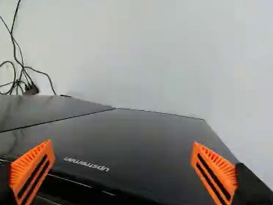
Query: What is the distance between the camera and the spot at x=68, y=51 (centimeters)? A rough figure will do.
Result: 110 centimeters
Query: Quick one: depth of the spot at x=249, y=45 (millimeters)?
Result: 846 millimeters
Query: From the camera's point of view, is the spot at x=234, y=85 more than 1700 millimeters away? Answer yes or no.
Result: No
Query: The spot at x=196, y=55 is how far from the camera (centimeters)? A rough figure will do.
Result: 91 centimeters
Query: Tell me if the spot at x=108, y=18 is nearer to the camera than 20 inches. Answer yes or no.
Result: No
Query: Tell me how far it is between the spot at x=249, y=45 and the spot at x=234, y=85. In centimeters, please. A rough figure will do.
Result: 19 centimeters
